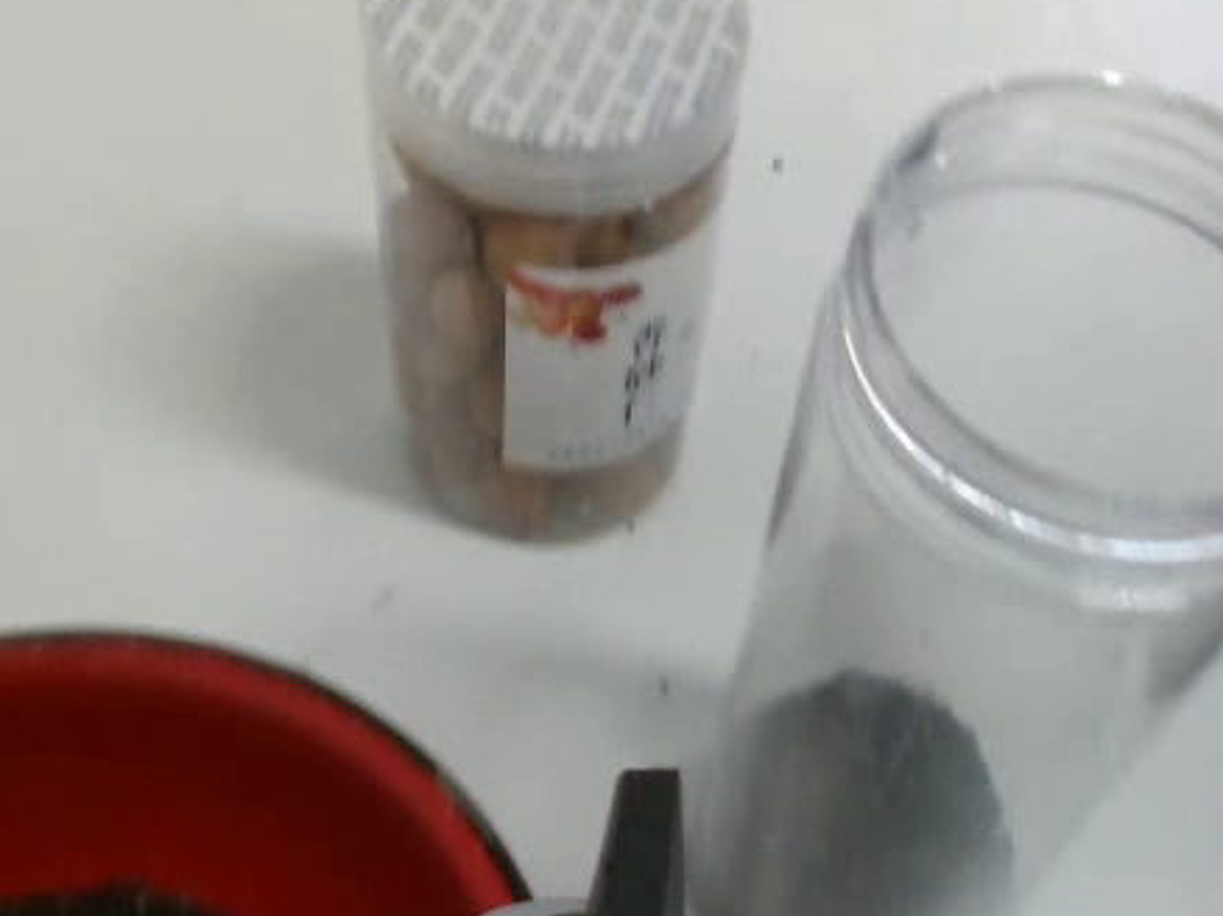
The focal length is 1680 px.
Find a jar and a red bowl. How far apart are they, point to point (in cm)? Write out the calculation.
Jar: pixel (551, 96), depth ≈ 27.0 cm
Red bowl: pixel (68, 761), depth ≈ 28.6 cm
Difference across the image ≈ 13.5 cm
Depth difference = 28.6 - 27.0 = 1.6 cm
Total distance = √(difference across the image² + depth difference²) = √(13.5² + 1.6²) = 13.6 cm
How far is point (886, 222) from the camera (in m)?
0.19
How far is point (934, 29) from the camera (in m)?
0.47
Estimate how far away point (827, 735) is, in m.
0.24
